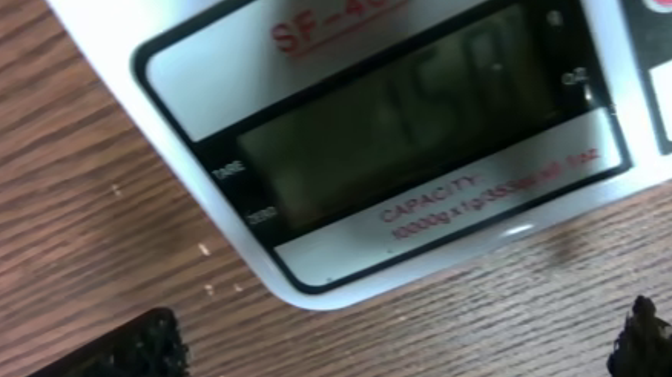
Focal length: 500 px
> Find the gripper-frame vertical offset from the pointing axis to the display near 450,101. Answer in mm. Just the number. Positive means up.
45
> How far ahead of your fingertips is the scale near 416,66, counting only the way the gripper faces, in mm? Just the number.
8
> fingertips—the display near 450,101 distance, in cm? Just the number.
4.6
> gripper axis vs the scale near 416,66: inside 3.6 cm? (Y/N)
N
